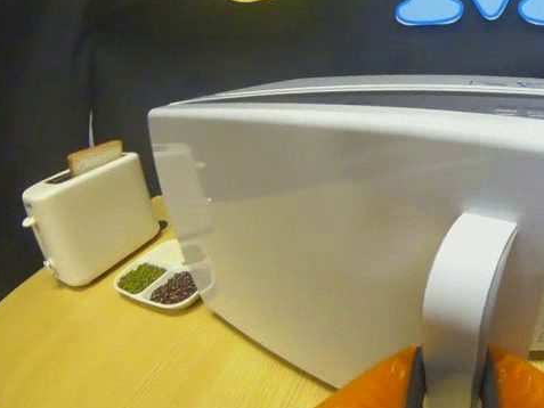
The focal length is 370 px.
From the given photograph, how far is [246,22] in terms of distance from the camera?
64.9 centimetres

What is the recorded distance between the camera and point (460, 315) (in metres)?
0.094

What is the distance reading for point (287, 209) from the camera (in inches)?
7.01

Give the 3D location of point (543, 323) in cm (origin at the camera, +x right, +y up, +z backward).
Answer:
(19.0, -10.8, -21.0)

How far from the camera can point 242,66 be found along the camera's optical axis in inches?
27.00

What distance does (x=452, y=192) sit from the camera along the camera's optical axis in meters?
0.107

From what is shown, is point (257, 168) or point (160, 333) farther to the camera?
point (160, 333)

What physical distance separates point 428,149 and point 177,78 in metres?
0.783

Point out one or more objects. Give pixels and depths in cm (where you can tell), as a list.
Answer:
- toaster [88,217]
- swung-out door [352,234]: 14.9 cm
- food tray [160,282]: 50.0 cm
- tabletop [91,383]

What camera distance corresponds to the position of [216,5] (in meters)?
0.674

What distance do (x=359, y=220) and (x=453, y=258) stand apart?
0.050 meters

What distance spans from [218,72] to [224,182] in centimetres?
57.9

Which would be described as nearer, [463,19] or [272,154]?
[272,154]

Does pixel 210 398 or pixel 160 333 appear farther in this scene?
pixel 160 333

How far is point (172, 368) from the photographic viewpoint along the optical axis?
1.077 ft

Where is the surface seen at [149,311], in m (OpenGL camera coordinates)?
(-0.168, -0.144, -0.438)

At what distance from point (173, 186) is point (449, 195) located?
237 mm

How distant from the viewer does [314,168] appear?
152 millimetres
